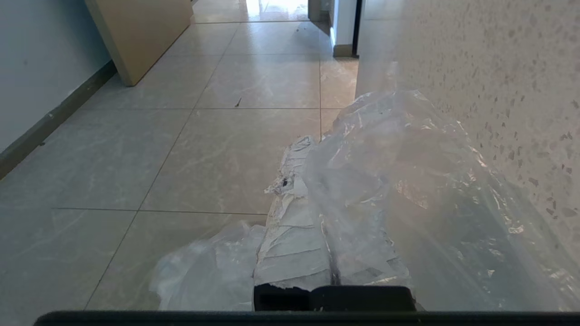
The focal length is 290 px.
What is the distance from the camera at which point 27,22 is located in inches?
47.51

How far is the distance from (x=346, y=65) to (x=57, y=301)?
5.299 feet

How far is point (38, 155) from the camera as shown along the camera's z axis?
1202 mm

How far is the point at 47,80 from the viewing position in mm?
1298

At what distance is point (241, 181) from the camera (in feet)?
3.461

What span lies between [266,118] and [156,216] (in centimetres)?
62.5

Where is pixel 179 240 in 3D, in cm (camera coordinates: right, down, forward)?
(-33.7, 23.0, 88.6)

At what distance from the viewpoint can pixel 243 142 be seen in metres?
1.211

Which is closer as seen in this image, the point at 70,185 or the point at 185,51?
the point at 70,185

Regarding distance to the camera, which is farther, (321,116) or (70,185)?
(321,116)

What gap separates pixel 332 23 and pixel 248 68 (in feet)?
2.191

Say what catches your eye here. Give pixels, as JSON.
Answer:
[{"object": "bag", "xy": [417, 145]}]

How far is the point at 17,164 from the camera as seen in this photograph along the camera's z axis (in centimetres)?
116.2

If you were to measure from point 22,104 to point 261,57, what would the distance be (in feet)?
3.872

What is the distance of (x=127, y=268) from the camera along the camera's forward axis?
0.825m

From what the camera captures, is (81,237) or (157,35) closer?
(81,237)

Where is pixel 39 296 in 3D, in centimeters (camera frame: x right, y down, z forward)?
(-66.7, 35.1, 77.4)

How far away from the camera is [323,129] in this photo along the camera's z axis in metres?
1.260
